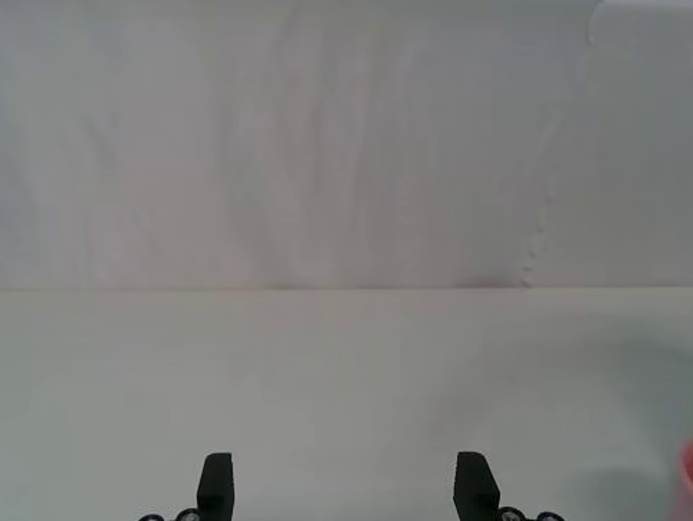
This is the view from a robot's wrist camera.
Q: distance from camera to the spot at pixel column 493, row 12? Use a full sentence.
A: The spot at pixel column 493, row 12 sits 0.514 m from the camera.
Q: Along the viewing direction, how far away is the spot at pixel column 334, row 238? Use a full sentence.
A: From the lens, the spot at pixel column 334, row 238 is about 0.591 m away.
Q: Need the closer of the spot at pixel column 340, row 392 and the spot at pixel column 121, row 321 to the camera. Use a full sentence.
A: In the comparison between the spot at pixel column 340, row 392 and the spot at pixel column 121, row 321, the closer to the camera is the spot at pixel column 340, row 392.
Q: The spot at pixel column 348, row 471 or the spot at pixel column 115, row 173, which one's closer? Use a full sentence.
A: Out of the spot at pixel column 115, row 173 and the spot at pixel column 348, row 471, closest to the camera is the spot at pixel column 348, row 471.
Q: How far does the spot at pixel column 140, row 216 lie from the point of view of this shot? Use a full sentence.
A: The spot at pixel column 140, row 216 is at a depth of 0.550 m.
